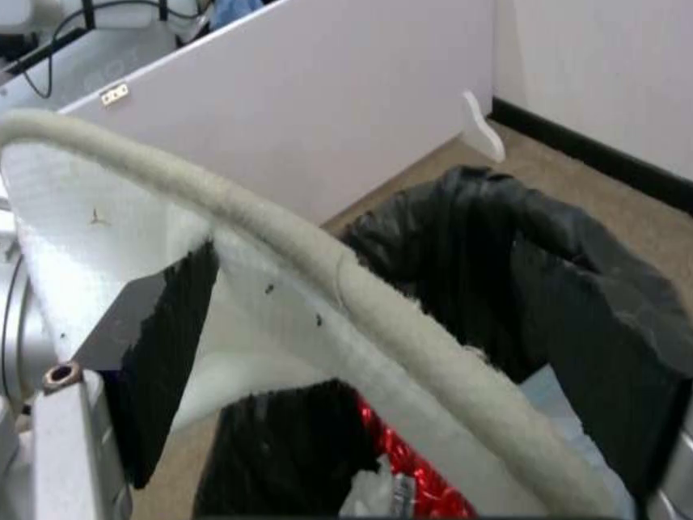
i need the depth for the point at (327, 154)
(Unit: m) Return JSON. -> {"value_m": 0.931}
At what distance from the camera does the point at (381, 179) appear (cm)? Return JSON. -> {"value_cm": 103.1}
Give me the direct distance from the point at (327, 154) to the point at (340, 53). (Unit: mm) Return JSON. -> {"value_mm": 170}
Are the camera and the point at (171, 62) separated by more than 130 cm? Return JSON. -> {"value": false}
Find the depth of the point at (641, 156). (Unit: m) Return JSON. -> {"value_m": 0.850}
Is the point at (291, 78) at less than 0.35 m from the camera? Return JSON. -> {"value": false}
